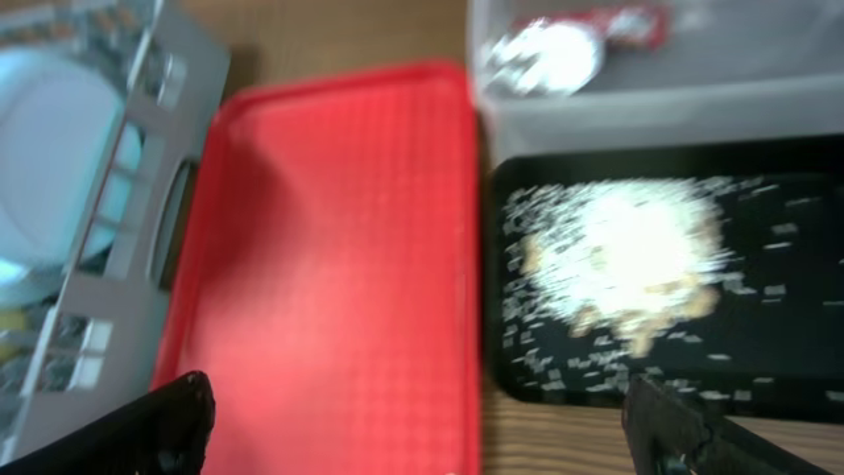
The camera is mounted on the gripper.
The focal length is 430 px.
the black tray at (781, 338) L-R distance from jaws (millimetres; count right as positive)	+247
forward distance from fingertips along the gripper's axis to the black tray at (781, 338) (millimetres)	164
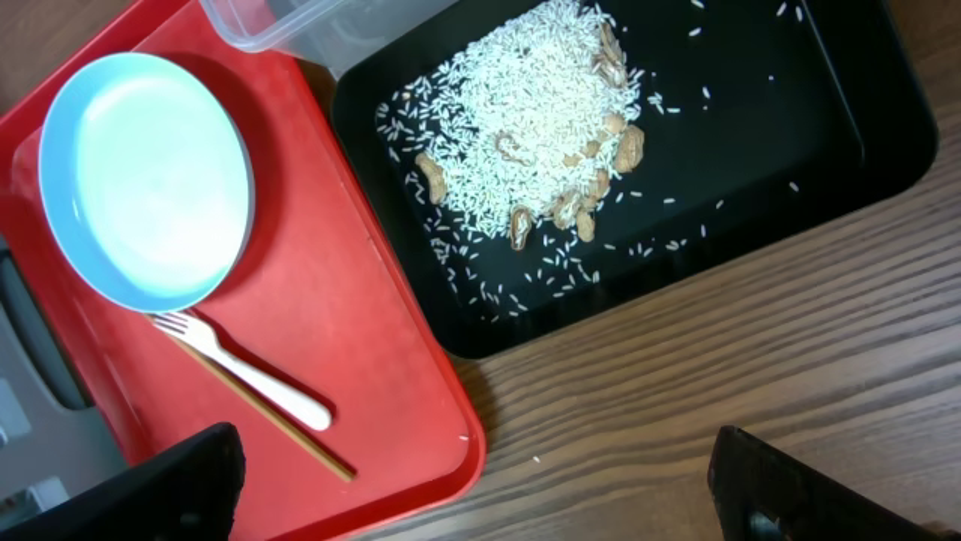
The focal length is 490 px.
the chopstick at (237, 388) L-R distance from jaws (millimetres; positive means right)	-185
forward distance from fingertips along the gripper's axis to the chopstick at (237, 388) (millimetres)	230
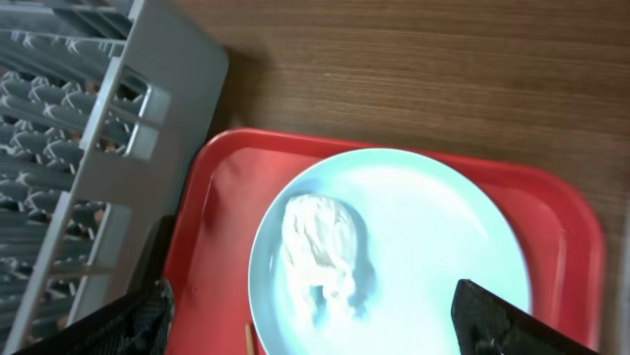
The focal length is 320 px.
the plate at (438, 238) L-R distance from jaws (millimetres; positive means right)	+87
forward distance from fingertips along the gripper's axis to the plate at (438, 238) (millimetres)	113
